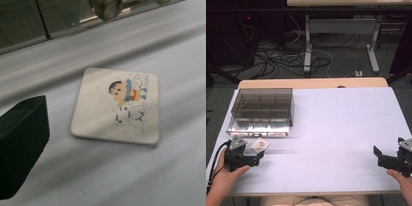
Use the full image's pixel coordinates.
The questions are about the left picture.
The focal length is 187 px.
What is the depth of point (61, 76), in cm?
15.1
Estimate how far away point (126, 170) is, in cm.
11.5
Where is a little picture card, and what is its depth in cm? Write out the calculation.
Position in the image: (116, 105)
Edges: (76, 102), (159, 109)
Span in pixels = sqrt((159 - 76)**2 + (109 - 102)**2) = 83 px
Actual span ~ 6.0 cm
Depth = focal length * actual span / span in pixels = 187 * 6.0 / 83 = 13.5 cm
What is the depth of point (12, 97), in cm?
14.1
